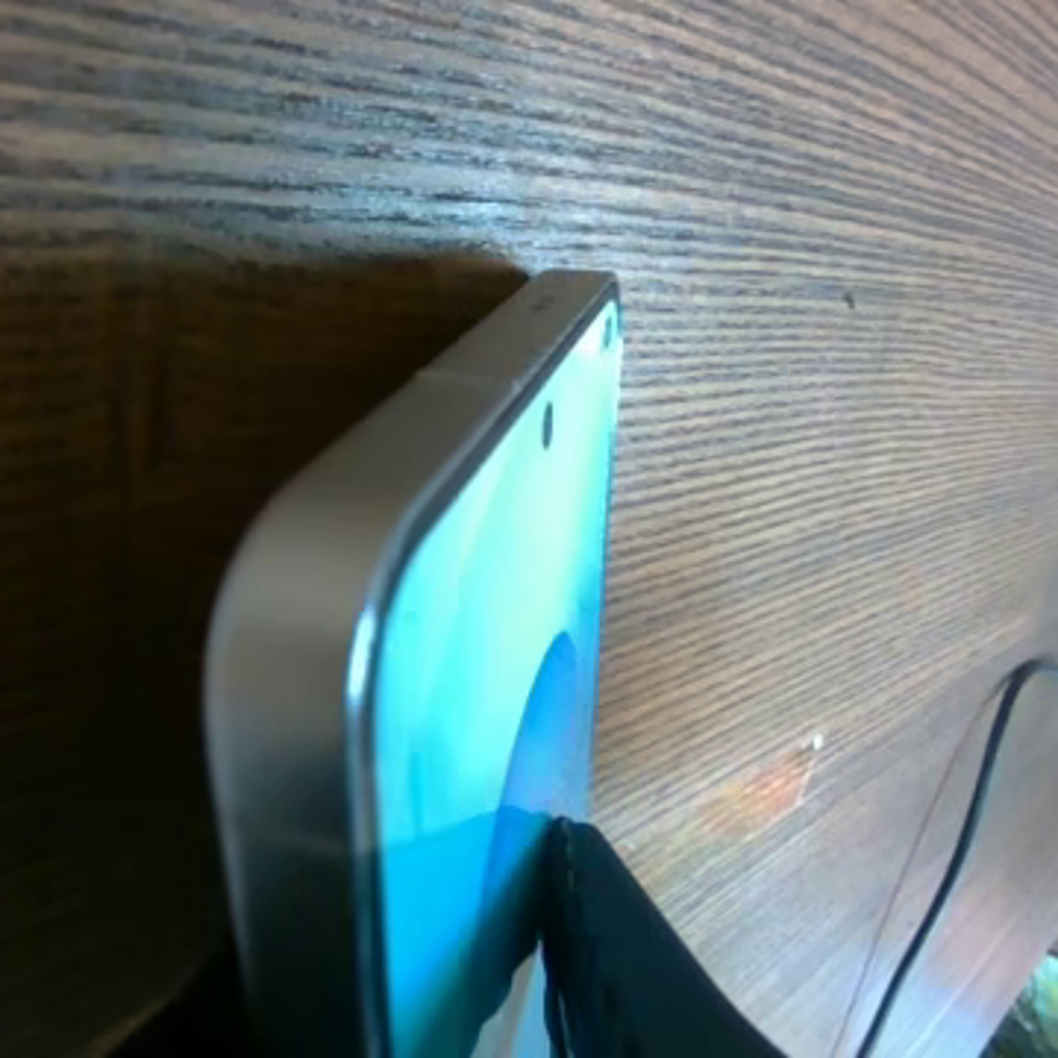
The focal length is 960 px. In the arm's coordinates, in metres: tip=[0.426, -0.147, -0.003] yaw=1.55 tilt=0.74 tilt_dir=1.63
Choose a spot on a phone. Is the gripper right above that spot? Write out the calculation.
Phone: pixel (409, 601)
Where the gripper would land: (450, 868)
Error right in the picture ≈ -0.020 m
Error up in the picture ≈ 0.044 m
Picture right, in the arm's axes = (cos(yaw), sin(yaw)) = (cos(1.55), sin(1.55)) = (0.021, 1.000)
Picture up, in the arm's axes = (-sin(yaw), cos(yaw)) = (-1.000, 0.021)
Move = error right * picture right + error up * picture up = -0.020 * (0.021, 1.000) + 0.044 * (-1.000, 0.021) = (-0.044, -0.019) m
Goal = tip + move = (0.426, -0.147) + (-0.044, -0.019) = (0.382, -0.166) m
Length of the move = sqrt((-0.044)^2 + (-0.019)^2) = 0.048 m
Lined up (within 0.02 m)? 0.048 >= 0.02, so no
